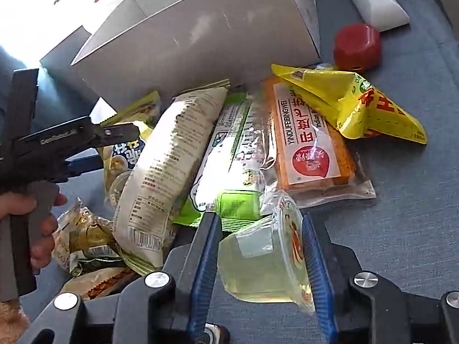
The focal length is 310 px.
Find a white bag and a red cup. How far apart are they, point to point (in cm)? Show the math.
White bag: pixel (164, 166), depth ≈ 25.0 cm
Red cup: pixel (357, 47), depth ≈ 26.5 cm
Offset across the image ≈ 20.0 cm
Depth offset = 26.5 - 25.0 = 1.5 cm
Total distance = √(offset across the image² + depth offset²) = √(20.0² + 1.5²) = 20.1 cm
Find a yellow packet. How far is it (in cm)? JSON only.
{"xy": [355, 107], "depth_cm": 19.5}
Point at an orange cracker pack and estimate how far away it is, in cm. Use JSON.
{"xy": [310, 147], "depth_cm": 22.4}
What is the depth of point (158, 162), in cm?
25.1
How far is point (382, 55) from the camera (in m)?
0.275
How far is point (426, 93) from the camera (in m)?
0.227
